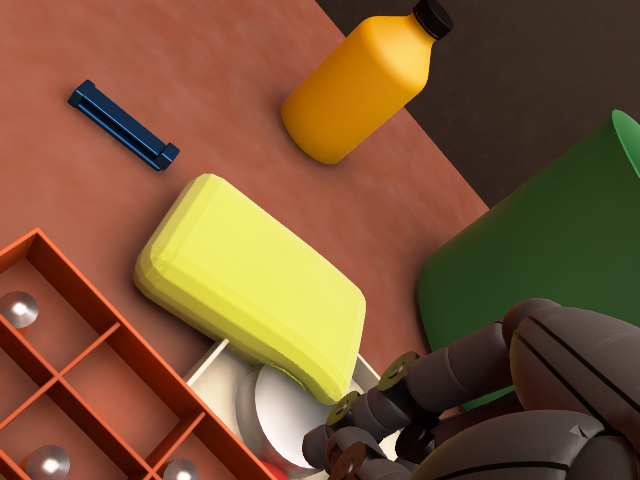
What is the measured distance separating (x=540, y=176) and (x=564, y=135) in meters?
1.975

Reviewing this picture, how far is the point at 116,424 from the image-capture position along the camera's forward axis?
365mm

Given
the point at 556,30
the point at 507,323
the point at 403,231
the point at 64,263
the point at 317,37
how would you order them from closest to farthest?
1. the point at 507,323
2. the point at 64,263
3. the point at 403,231
4. the point at 317,37
5. the point at 556,30

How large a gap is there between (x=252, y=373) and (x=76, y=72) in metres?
0.317

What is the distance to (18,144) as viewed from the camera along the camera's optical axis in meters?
0.460

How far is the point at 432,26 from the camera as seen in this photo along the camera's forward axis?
0.636 meters

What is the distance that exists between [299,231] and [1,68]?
1.035 ft

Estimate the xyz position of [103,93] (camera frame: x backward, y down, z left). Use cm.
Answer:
(-55.2, -13.6, 20.1)

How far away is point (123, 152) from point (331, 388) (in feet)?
0.903

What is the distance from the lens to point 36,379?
0.343 m

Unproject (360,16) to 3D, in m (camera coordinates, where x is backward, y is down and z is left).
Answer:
(-2.546, -0.956, -0.173)

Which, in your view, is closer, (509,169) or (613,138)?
(613,138)

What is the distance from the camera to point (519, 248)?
24.30 inches

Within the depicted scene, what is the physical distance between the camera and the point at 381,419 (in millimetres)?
146

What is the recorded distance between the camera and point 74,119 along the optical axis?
51.2 centimetres

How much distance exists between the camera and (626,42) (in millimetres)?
2221

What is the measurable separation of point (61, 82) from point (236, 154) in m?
0.187

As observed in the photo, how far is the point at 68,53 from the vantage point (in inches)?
21.59

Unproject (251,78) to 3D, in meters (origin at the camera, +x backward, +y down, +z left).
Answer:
(-0.744, -0.202, 0.086)

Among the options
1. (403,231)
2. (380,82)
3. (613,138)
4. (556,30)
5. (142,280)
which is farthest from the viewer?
(556,30)

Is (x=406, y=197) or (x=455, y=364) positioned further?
(x=406, y=197)

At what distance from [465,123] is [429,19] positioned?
6.663ft

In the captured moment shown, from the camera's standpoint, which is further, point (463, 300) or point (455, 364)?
point (463, 300)
